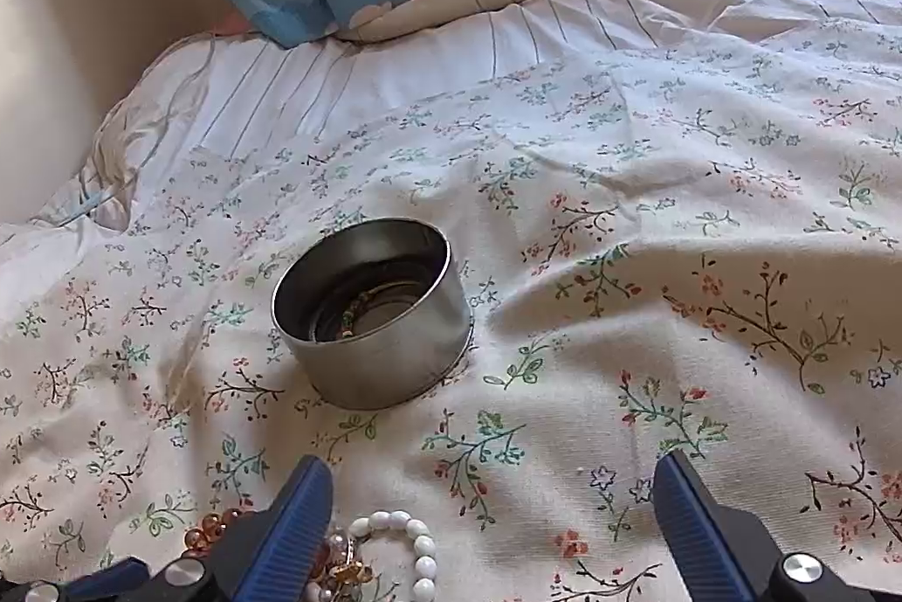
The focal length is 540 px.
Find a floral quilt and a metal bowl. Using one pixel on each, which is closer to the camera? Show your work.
Floral quilt: at (807, 257), depth ≈ 19.4 cm
Metal bowl: at (370, 292), depth ≈ 31.9 cm
Compare the depths: 19.4 < 31.9
Closer: floral quilt
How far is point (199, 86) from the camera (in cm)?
69.4
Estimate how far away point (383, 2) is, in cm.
83.4
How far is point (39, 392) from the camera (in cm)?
33.8
